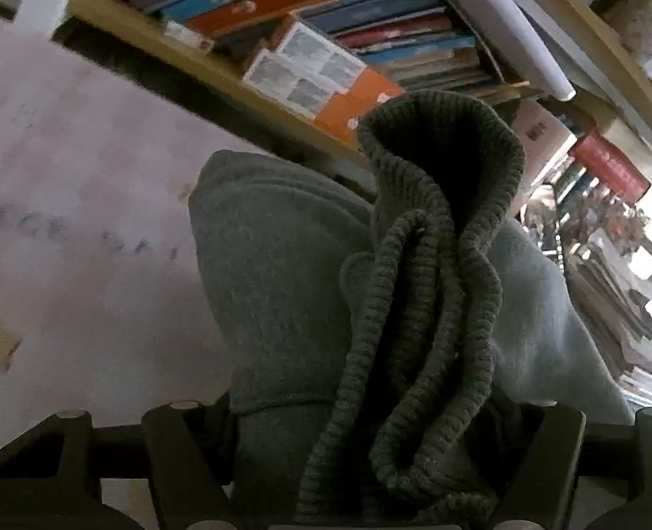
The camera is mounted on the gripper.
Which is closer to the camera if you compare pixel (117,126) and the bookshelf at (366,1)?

pixel (117,126)

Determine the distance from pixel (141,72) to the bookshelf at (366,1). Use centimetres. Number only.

24.8

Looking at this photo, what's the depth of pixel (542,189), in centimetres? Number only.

68.3

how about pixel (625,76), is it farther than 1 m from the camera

nope

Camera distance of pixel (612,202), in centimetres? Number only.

72.7

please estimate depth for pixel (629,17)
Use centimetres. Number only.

53.9

